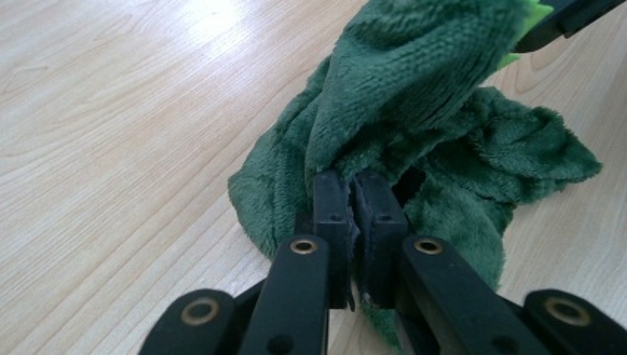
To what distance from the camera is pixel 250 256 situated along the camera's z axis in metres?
0.17

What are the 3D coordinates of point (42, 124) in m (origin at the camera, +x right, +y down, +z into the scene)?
(-0.176, -0.034, 0.206)

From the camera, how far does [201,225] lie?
0.574 ft

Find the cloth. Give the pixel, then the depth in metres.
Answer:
(400, 111), 0.098 metres

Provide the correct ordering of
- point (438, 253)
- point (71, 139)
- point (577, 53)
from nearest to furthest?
point (438, 253), point (71, 139), point (577, 53)

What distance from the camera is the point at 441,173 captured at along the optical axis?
16.7 centimetres

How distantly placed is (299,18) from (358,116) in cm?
19.5

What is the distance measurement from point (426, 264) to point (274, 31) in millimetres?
229

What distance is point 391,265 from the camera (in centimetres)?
7.8

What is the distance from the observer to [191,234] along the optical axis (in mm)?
173

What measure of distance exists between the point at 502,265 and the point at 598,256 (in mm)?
73

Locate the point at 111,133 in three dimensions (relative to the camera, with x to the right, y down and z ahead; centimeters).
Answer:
(-12.9, -2.8, 20.3)

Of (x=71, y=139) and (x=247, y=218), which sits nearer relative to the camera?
(x=247, y=218)

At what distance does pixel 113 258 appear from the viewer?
6.57 inches

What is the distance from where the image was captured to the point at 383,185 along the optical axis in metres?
0.09

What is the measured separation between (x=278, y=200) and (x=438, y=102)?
0.213ft

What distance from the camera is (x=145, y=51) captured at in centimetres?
23.7

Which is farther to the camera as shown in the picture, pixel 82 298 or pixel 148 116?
pixel 148 116
